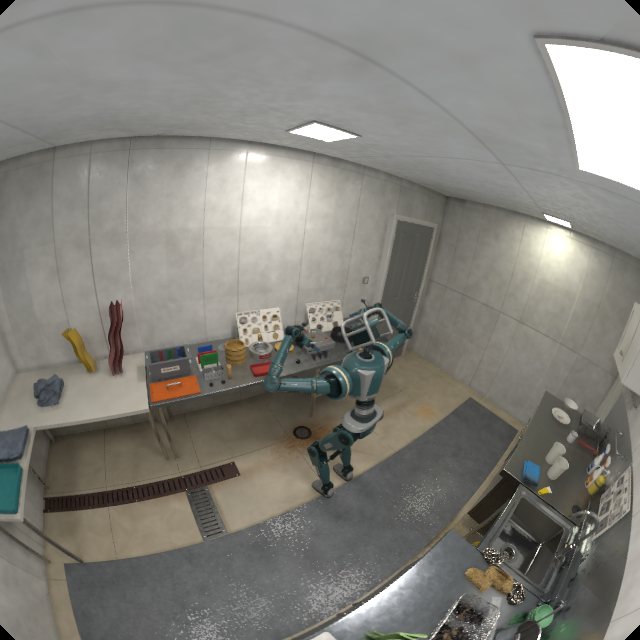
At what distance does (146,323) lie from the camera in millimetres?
1838

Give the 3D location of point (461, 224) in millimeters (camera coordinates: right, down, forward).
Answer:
(1945, -1313, 3146)

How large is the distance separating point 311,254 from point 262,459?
1.927 metres

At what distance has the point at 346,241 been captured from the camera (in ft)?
8.613

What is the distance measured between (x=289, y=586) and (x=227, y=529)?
60.8 centimetres

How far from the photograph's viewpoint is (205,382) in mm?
1740

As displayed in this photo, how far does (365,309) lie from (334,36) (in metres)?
1.502

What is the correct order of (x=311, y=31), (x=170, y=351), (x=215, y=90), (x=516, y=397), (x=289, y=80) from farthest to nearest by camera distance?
(x=516, y=397)
(x=170, y=351)
(x=215, y=90)
(x=289, y=80)
(x=311, y=31)

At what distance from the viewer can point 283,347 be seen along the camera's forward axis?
138.2 centimetres

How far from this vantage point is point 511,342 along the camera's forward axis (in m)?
2.790

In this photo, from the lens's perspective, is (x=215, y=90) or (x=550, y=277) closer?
(x=215, y=90)

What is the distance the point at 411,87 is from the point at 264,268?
6.105ft

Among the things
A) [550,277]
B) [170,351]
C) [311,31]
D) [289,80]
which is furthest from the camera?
[550,277]

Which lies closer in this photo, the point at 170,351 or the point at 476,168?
the point at 476,168

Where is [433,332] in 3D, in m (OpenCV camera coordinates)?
(1.743, 0.192, 3.837)

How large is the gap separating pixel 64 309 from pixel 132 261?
704 mm

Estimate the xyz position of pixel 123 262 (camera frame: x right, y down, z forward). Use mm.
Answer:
(-1440, -421, 1551)

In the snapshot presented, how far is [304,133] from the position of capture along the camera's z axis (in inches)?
54.28

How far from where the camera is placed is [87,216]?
1249mm

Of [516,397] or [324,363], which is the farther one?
[516,397]

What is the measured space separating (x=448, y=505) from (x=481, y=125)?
2.622 m

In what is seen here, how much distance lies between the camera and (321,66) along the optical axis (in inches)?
21.87

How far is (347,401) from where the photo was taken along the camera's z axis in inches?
115.66
